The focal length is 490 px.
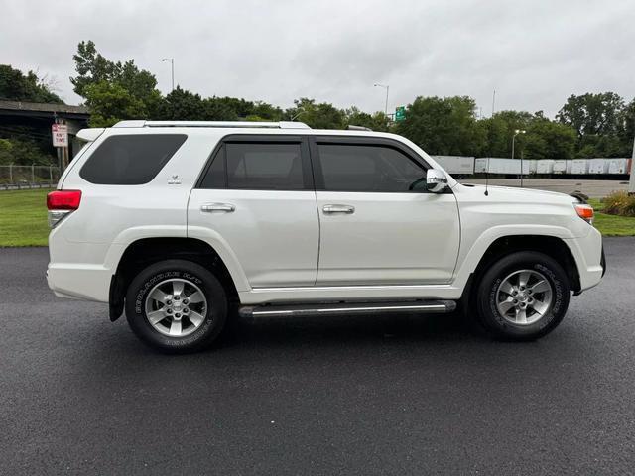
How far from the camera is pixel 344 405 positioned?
3371 millimetres

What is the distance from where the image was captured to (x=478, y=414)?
3238 millimetres

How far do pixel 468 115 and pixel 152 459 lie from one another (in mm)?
80304

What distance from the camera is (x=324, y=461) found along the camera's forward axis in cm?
272

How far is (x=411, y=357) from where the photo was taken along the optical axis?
13.9ft

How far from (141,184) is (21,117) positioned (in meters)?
85.0

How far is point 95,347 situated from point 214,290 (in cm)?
132

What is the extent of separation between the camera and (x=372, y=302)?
14.3 feet

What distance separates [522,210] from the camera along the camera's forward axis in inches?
174

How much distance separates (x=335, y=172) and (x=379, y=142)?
51 centimetres

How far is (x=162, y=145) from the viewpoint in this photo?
166 inches

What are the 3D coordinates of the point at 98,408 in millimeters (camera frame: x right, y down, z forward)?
(-1494, 1162, 3328)

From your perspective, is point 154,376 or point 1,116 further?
point 1,116

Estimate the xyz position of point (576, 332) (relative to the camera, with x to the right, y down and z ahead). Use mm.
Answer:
(2594, 947, 4871)

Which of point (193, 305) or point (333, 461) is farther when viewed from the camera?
point (193, 305)

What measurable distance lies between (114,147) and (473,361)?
3.57 meters

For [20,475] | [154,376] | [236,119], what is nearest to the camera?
[20,475]

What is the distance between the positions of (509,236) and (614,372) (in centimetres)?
139

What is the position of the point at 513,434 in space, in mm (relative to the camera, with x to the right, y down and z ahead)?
(1202, 1208, 2988)

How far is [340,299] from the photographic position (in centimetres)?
433

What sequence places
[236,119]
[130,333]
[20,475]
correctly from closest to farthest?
1. [20,475]
2. [130,333]
3. [236,119]

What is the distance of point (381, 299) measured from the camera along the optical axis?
4.41 metres

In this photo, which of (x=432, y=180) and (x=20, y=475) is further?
(x=432, y=180)
